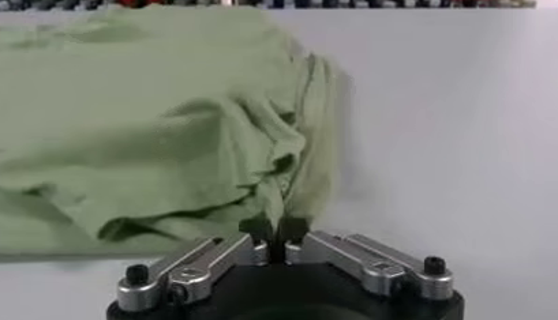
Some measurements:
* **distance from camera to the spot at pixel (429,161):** 28.3 centimetres
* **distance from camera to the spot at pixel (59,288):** 20.4 centimetres
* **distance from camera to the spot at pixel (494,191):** 25.7 centimetres
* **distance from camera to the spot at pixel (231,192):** 26.0 centimetres
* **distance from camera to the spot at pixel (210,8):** 52.7 centimetres
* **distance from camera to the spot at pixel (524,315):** 18.8 centimetres
